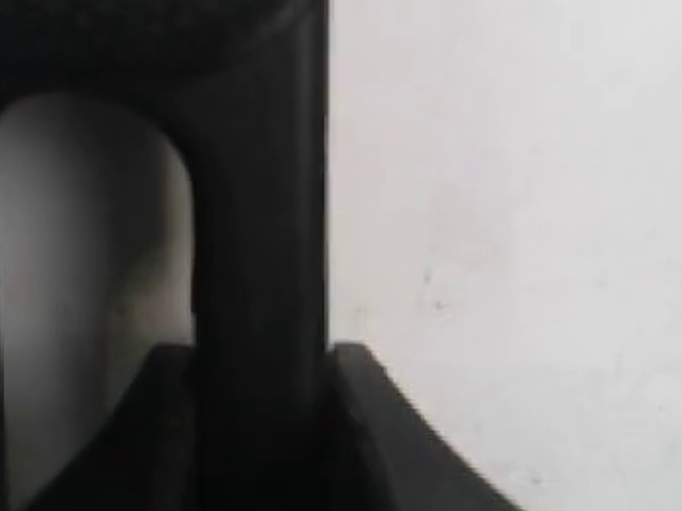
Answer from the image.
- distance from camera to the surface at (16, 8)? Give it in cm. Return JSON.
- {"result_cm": 6.9}
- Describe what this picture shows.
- A close-up of a smooth black frame with a rounded opening, in front of a pale, lightly marked surface, with dark gripper fingers at the bottom.
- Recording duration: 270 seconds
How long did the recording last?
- 270 seconds
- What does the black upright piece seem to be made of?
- Plastic or painted metal
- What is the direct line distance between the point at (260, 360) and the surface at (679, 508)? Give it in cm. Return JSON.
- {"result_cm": 9.2}
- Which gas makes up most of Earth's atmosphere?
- Nitrogen makes up most of Earth's atmosphere.
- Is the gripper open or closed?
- It looks partly open, with a finger on either side of the black upright.
